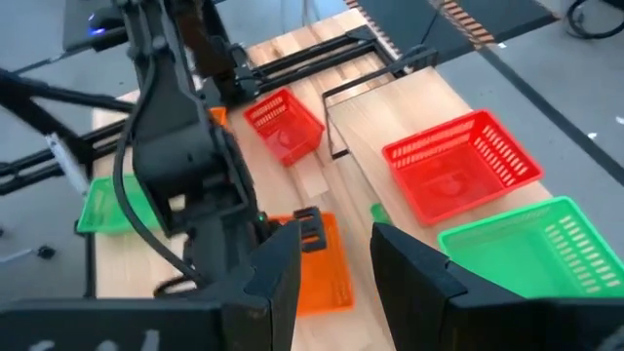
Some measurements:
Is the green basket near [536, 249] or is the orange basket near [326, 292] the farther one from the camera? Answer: The orange basket
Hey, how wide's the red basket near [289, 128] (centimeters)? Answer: 15.5 cm
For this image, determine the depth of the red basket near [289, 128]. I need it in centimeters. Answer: 69.9 cm
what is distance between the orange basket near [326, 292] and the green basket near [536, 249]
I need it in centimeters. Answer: 29.9 cm
